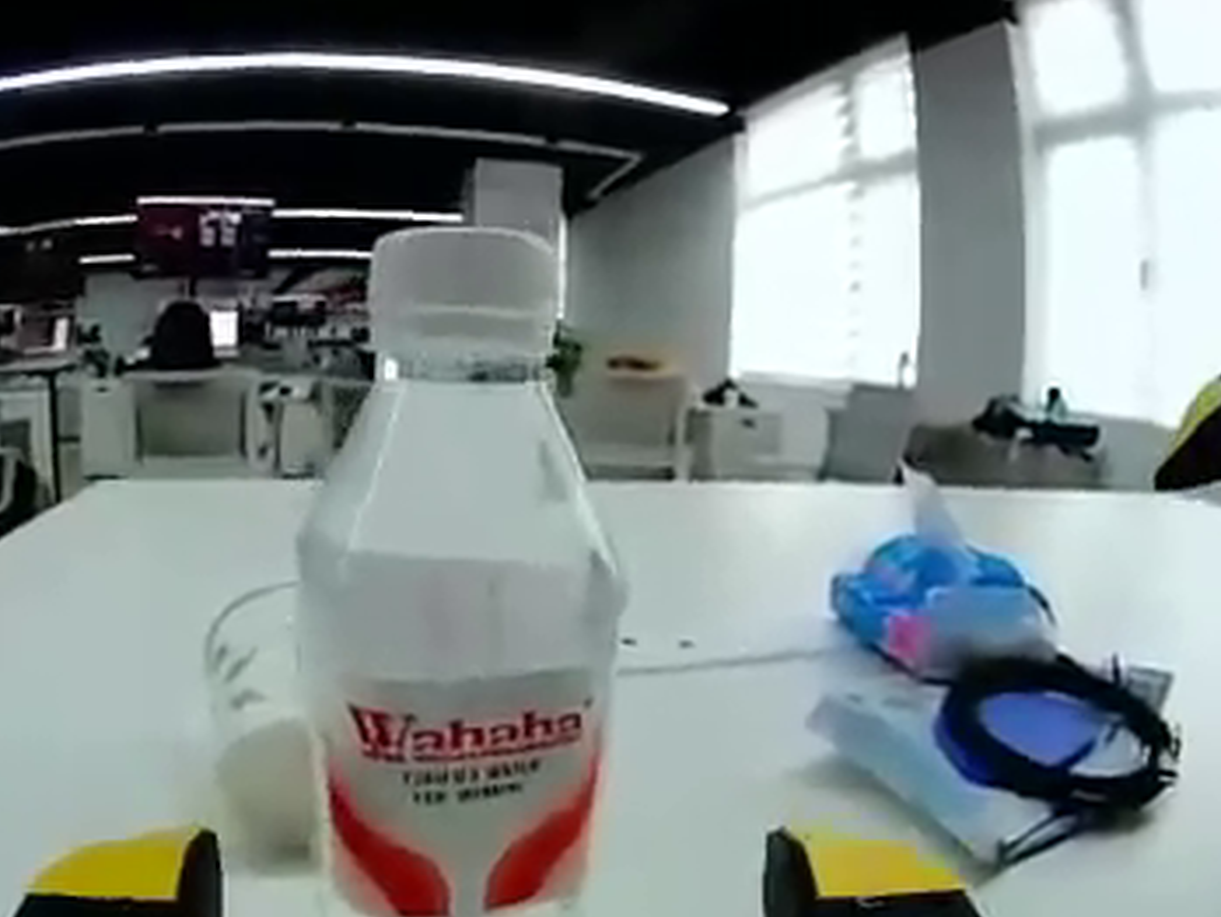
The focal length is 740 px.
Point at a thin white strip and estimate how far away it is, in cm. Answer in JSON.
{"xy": [239, 61], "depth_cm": 352.2}
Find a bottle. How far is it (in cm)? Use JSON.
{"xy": [460, 568], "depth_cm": 10.7}
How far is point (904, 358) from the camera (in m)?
3.267
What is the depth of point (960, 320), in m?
2.803
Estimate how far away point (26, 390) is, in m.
3.175
